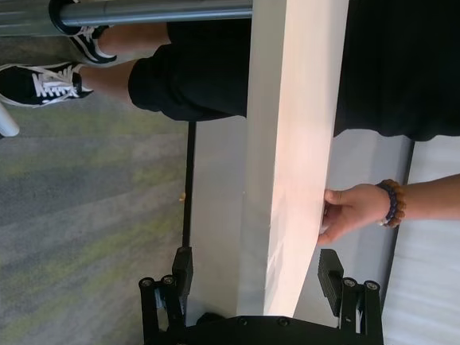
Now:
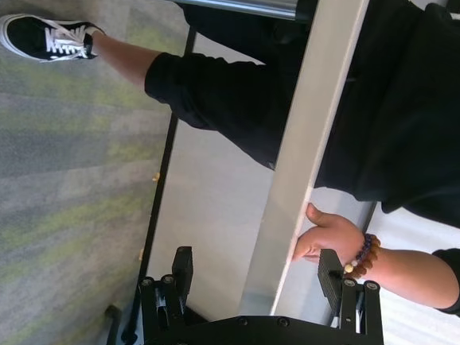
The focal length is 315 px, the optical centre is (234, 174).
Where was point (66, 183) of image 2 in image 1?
[98, 213]
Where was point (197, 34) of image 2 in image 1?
hidden
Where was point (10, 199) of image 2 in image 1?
[49, 234]
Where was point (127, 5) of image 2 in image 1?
hidden
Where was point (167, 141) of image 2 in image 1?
[188, 161]
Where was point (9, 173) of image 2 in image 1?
[45, 211]
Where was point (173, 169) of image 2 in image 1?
[197, 187]
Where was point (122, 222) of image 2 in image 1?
[156, 245]
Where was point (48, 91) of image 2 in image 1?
[71, 130]
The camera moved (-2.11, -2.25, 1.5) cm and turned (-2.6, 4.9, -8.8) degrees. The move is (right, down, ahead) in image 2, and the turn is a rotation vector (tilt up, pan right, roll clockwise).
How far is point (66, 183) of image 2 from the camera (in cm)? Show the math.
Match in image 1: (98, 213)
Lens distortion: small
With the camera's turn undone = (98, 213) rotated by (2.6, -4.9, 8.8) degrees = (62, 176)
Shift in y = 176 - 183 = -7 px, too small to triangulate
Estimated depth ~ 104.6 cm
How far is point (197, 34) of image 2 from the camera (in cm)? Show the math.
Match in image 1: hidden, so can't triangulate
Estimated depth ~ 145.5 cm
